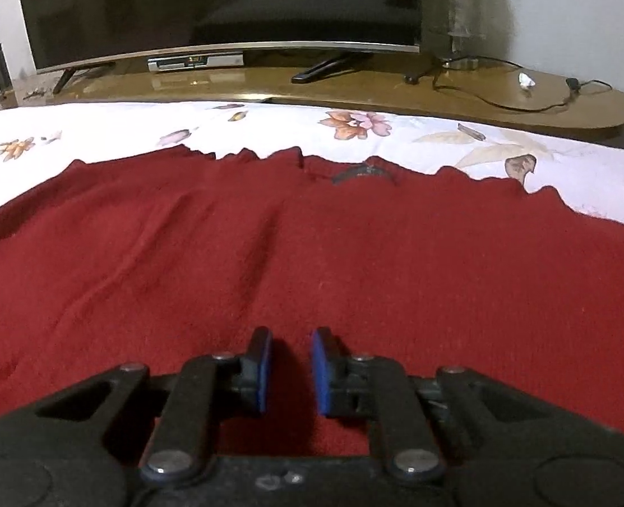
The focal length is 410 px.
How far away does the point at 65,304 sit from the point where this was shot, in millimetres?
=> 155 millimetres.
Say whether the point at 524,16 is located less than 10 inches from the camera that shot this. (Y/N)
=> N.
